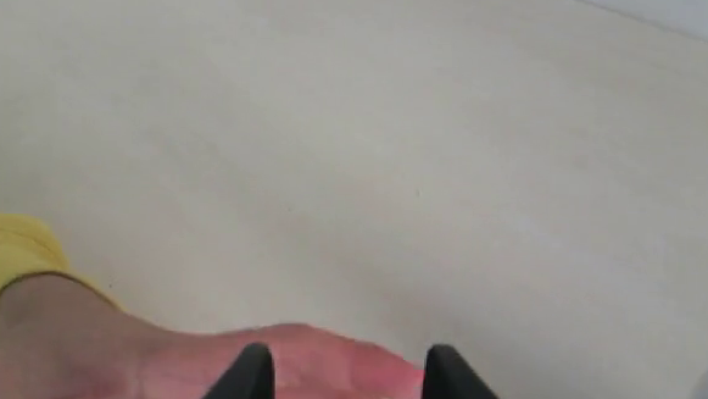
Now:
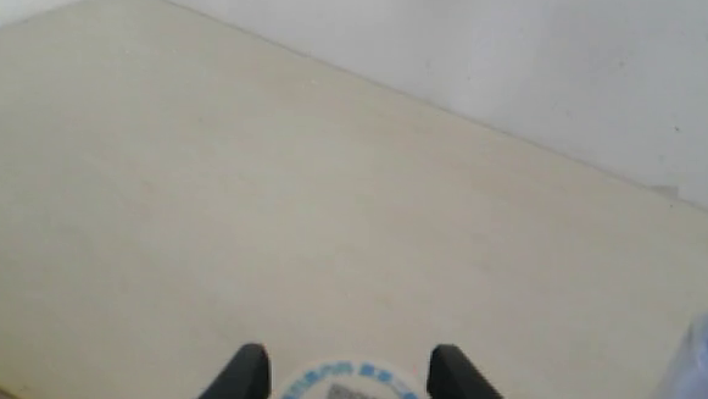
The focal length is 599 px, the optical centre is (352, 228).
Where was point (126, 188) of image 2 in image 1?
[206, 81]
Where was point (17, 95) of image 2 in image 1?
out of view
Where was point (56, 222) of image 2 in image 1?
[141, 116]
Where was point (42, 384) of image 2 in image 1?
[125, 269]
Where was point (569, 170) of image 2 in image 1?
[698, 46]
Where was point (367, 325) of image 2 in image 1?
[442, 221]
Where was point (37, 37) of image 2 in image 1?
out of view
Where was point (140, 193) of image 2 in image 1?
[220, 86]
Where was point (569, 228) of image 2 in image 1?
[690, 115]
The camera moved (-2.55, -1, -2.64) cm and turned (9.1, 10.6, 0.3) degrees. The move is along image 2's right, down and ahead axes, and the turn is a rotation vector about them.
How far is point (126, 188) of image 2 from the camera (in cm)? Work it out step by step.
Same point in image 1: (206, 81)
Lens distortion: small
Corrected for the turn = (206, 81) rotated by (-9.1, -10.6, -0.3) degrees = (87, 174)
Parallax in x = 87 − 126 = -39 px
Pixels from centre = 87 − 352 = -265 px
Depth = (focal length × move right − pixels from centre × move ahead) / parallax = (599 × (-2.55) − (-265) × (-2.64)) / (-39) = (-1527.45 − 699.6) / (-39) = -2227.05 / (-39) = 57.1 cm
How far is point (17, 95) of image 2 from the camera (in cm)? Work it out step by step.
Same point in image 1: out of view, so can't triangulate
Depth ≈ 69.2 cm
